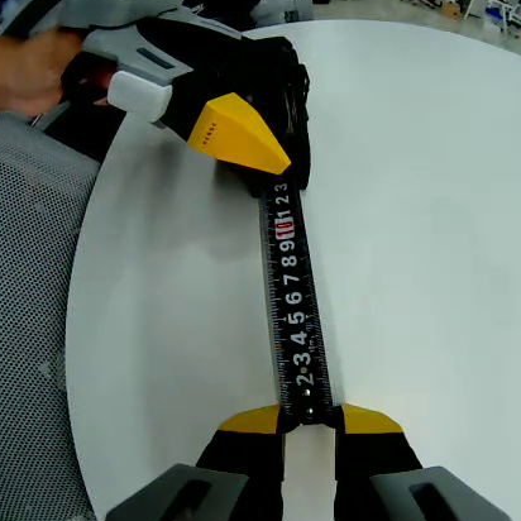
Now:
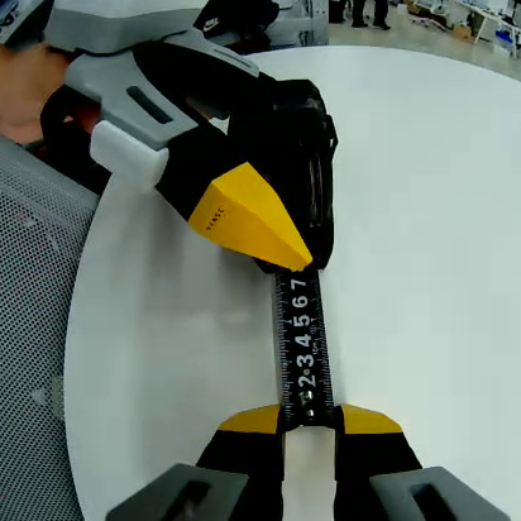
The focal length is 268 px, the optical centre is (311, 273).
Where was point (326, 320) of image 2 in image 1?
[313, 241]
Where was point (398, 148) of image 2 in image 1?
[378, 102]
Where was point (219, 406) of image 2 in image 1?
[213, 329]
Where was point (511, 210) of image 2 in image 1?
[488, 153]
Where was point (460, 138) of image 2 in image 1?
[437, 94]
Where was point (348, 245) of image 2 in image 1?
[332, 179]
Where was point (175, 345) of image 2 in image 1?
[173, 277]
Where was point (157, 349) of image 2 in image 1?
[156, 284]
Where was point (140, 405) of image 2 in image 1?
[138, 340]
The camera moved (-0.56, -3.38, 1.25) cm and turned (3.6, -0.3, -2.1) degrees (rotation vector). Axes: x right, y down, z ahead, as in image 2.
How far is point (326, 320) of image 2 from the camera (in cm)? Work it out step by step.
Same point in image 1: (313, 241)
Lens distortion: small
Corrected for the turn = (313, 241) rotated by (-3.6, 0.3, 2.1) degrees = (315, 258)
Shift in y = 258 - 320 = -62 px
Pixels from centre = 258 - 273 = -15 px
Depth = (focal length × move down - pixels from centre × move ahead) / shift = (268 × (-3.38) - (-15) × 1.25) / (-62) = (-905.84 - (-18.75)) / (-62) = -887.09 / (-62) = 14.3 cm
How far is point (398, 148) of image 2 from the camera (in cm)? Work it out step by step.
Same point in image 1: (378, 102)
Lens distortion: too large to triangulate
Depth ≈ 18.6 cm
